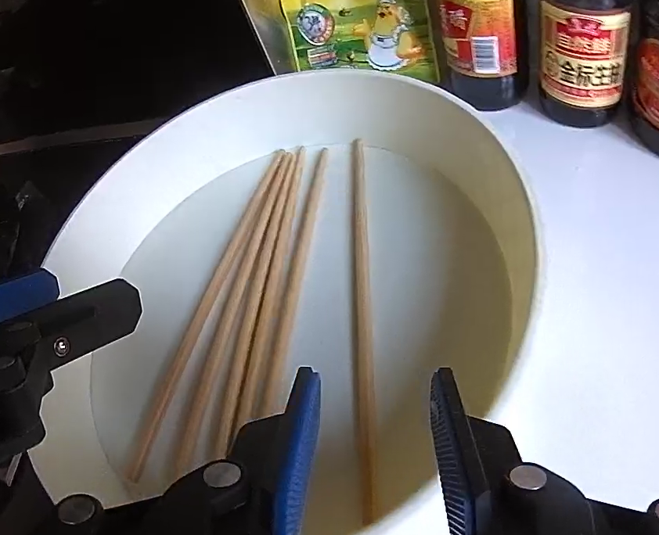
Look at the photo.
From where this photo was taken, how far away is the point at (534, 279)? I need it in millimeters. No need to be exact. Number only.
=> 172
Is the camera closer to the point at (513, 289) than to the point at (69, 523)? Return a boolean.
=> false
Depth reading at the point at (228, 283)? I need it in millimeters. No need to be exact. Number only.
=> 288
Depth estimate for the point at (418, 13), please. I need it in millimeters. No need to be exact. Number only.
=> 338
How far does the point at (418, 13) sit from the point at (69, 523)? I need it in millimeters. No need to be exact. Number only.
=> 383
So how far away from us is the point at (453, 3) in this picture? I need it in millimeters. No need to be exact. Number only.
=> 278
